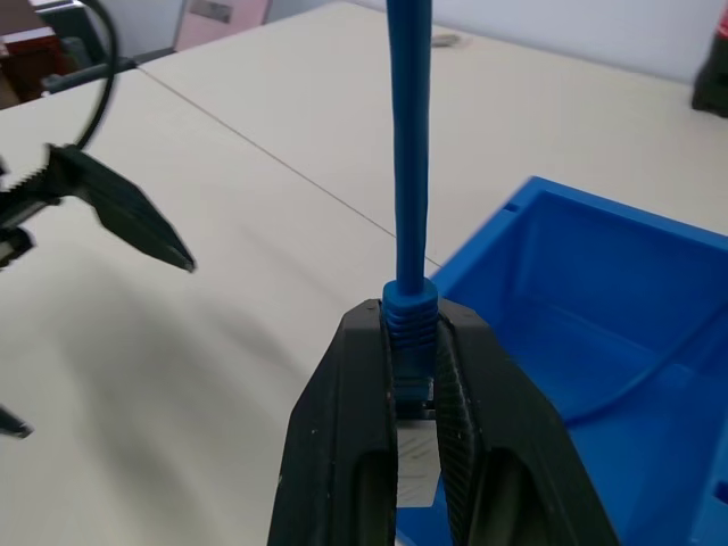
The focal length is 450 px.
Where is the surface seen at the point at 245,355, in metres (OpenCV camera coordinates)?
(-0.076, 0.054, 0.301)

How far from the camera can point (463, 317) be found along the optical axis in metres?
0.084

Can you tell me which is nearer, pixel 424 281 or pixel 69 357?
pixel 424 281

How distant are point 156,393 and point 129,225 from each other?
0.447 feet

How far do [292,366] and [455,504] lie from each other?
232 mm

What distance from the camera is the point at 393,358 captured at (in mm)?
88

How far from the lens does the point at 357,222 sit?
1.290 ft

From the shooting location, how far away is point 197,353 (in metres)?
0.303

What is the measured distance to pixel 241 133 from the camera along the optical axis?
524 millimetres

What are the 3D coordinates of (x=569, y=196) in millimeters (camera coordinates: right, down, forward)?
(111, -42, 236)

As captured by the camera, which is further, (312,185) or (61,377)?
(312,185)

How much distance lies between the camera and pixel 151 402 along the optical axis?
0.278 m

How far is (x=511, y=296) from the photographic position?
0.277m

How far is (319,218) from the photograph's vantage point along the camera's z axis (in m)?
0.402

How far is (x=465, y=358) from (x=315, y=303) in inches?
10.36

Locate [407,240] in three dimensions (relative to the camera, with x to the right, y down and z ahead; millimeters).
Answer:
(9, -6, 82)

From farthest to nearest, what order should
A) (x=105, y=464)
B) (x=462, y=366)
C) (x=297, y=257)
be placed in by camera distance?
(x=297, y=257) → (x=105, y=464) → (x=462, y=366)

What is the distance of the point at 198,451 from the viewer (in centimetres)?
25.3

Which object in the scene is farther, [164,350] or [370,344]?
[164,350]

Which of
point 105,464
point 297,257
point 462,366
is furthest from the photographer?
point 297,257

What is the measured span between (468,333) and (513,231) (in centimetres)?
17.1

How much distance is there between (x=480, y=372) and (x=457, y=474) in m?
0.016

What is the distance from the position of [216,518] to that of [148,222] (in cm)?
15.2
